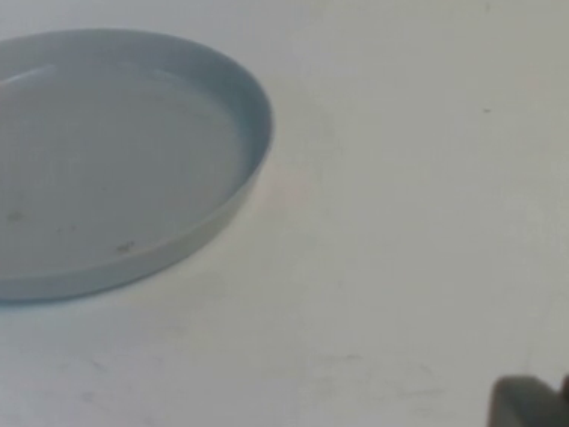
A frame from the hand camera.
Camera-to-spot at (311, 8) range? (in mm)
528mm
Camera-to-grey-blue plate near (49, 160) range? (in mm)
413mm
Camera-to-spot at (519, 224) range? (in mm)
370mm
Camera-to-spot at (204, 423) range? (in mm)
294mm
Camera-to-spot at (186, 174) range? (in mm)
398mm
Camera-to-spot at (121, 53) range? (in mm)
468mm
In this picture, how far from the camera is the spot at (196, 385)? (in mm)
308mm
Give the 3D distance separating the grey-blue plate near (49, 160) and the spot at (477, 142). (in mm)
192mm
